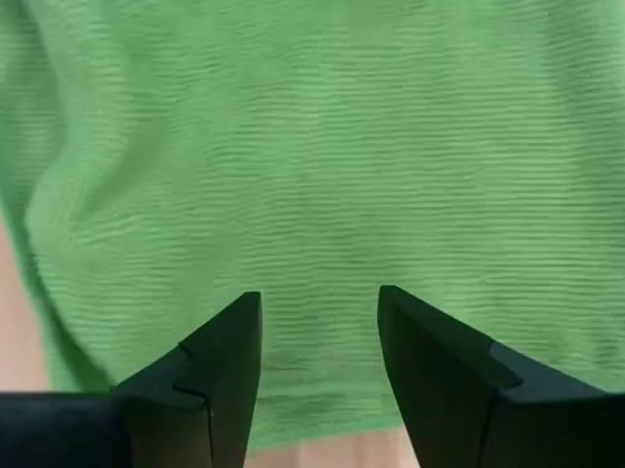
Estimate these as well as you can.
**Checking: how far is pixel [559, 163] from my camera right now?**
14.6 centimeters

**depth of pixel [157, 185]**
13.6 centimeters

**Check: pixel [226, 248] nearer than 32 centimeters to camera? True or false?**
true

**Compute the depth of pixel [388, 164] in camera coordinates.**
14.2 centimeters

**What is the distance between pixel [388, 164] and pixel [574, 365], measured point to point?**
8.2 centimeters

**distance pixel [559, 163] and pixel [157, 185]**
13.3 centimeters

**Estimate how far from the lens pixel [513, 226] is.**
14.0 centimeters

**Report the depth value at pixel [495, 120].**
14.4 centimeters

